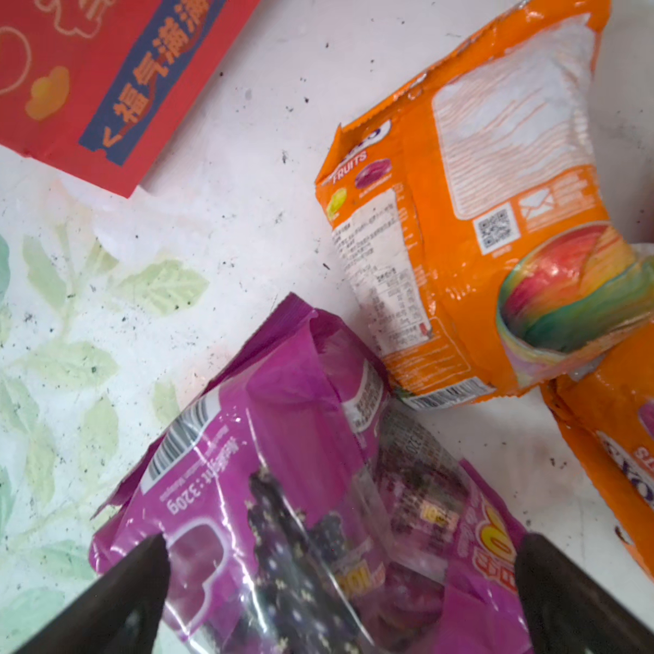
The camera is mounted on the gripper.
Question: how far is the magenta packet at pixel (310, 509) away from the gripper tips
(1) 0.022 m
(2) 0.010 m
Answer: 1

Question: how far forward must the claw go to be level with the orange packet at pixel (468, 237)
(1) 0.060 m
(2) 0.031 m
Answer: 1

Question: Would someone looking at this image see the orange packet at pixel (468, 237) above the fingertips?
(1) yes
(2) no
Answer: 1

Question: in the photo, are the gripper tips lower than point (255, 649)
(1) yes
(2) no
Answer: 2

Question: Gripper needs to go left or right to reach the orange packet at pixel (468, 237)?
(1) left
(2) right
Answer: 2

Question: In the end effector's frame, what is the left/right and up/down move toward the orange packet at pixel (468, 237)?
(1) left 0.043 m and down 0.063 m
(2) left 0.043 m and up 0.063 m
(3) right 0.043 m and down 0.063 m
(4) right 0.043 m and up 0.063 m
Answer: 4

